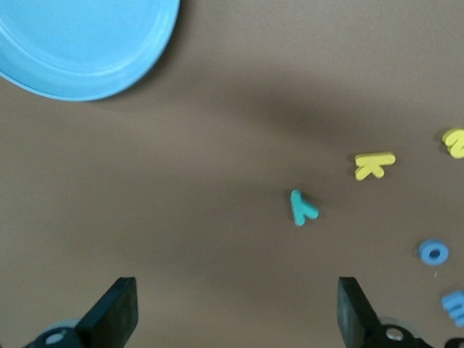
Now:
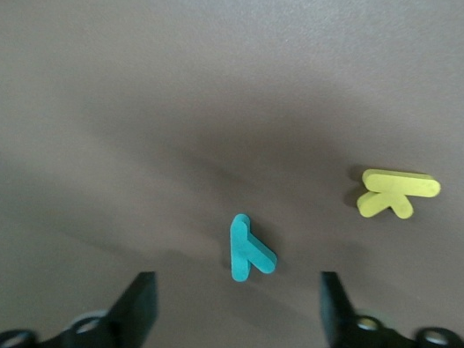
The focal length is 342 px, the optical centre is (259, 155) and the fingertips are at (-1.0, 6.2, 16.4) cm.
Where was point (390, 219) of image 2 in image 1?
[372, 179]
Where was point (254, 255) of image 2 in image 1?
[305, 210]
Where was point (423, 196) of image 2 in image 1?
[387, 164]
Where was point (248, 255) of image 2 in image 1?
[302, 210]
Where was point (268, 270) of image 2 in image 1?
[314, 217]
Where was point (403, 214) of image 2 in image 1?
[379, 175]
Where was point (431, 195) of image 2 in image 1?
[391, 162]
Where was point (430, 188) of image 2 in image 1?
[390, 159]
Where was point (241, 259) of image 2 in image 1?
[299, 213]
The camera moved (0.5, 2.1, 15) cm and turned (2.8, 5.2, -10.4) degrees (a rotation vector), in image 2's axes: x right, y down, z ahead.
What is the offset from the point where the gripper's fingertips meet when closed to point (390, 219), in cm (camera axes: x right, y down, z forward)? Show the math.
Match in image 1: (372, 179)
Lens distortion: small
With the camera's turn undone = (372, 179) rotated by (-2.8, -5.2, 10.4) degrees = (332, 212)
Shift in x = 332 - 390 = -58 px
Pixels from centre = 332 - 259 = 73 px
Depth = (focal length * move right - pixels from centre * move ahead) / shift = (342 * 0.5 - 73 * 15) / (-58) = (171 - 1095) / (-58) = -924 / (-58) = 15.9 cm
Right of the camera = (x - centre x) * depth / focal length = (390 - 259) * 15.9 / 342 = 6.1 cm
Down from the camera = (y - centre y) * depth / focal length = (219 - 155) * 15.9 / 342 = 3.0 cm
From the fingertips = (right, down, depth) - fingertips = (6.1, 3.0, 15.9) - (-1.0, 6.2, 16.4) = (7.1, -3.2, -0.5) cm
Between the fingers? no
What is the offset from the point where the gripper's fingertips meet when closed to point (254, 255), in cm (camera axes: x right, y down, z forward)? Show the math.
Match in image 1: (305, 210)
Lens distortion: small
With the camera's turn undone = (305, 210) rotated by (-2.8, -5.2, 10.4) degrees = (262, 231)
Shift in y = 231 - 255 = -24 px
Pixels from centre = 231 - 155 = 76 px
Depth = (focal length * move down - pixels from centre * move ahead) / shift = (342 * 2.1 - 76 * 15) / (-24) = (718.2 - 1140) / (-24) = -421.8 / (-24) = 17.6 cm
Right of the camera = (x - centre x) * depth / focal length = (254 - 259) * 17.6 / 342 = -0.3 cm
Down from the camera = (y - centre y) * depth / focal length = (255 - 155) * 17.6 / 342 = 5.1 cm
From the fingertips = (right, down, depth) - fingertips = (-0.3, 5.1, 17.6) - (-1.0, 6.2, 16.4) = (0.7, -1.1, 1.2) cm
Between the fingers? maybe
